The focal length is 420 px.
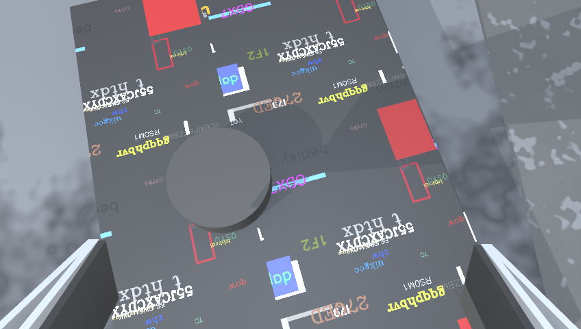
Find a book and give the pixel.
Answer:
[325,143]

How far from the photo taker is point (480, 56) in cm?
17.9

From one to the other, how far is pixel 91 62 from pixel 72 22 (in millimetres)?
21

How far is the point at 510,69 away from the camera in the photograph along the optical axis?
178mm

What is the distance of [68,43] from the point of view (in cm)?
18.5

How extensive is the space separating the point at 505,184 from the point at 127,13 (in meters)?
0.16

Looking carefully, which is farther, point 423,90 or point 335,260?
point 423,90

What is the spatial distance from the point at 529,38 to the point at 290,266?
14.2 cm

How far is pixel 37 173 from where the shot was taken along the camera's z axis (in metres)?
0.17

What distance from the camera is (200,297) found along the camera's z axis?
0.14 meters

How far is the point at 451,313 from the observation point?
133mm

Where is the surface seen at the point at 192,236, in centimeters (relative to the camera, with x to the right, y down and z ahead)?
(-3.3, 2.4, 14.2)

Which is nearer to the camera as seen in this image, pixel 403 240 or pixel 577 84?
pixel 403 240

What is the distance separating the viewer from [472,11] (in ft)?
0.61

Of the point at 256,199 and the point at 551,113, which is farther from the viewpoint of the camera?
the point at 551,113

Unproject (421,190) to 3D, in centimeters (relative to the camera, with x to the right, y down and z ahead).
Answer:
(4.5, 0.9, 14.5)

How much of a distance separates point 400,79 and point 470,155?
4.1 centimetres

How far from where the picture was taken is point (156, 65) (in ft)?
0.54

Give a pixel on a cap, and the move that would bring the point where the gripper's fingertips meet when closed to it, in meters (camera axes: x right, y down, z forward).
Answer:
(220, 180), offset (-0.022, -0.020, 0.035)
